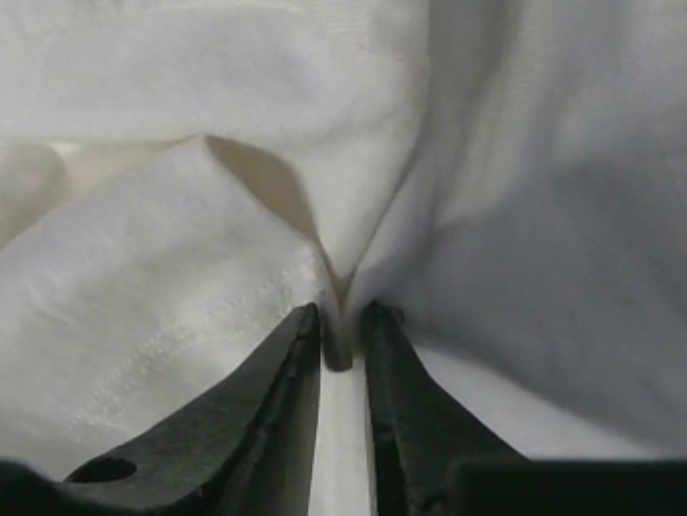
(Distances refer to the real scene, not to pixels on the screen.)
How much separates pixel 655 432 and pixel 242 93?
88mm

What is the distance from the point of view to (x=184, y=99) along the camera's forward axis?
0.13 meters

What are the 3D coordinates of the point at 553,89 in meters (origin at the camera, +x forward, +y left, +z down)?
(0.108, -0.029, -0.023)

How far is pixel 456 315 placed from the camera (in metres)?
0.14

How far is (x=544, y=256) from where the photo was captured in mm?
123

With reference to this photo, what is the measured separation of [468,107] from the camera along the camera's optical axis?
118mm

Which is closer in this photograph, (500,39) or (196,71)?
(500,39)

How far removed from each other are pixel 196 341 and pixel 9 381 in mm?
42

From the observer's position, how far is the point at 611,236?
114 mm

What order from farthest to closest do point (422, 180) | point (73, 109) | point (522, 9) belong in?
point (73, 109) > point (422, 180) > point (522, 9)

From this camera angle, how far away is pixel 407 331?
0.483 feet

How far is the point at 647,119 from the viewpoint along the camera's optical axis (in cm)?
10.0

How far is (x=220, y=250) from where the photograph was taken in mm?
148

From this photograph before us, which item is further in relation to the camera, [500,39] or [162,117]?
[162,117]

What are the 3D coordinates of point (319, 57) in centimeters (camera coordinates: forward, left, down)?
(11.6, 0.4, -3.0)

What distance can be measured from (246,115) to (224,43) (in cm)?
1.2

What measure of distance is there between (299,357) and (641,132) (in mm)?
58

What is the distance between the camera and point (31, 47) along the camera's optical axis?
144 mm

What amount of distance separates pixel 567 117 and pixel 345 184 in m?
0.04

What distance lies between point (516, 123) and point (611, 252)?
0.02m

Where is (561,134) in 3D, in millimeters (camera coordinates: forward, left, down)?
(110, -31, -17)

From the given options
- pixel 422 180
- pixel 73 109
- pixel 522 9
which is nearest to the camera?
pixel 522 9
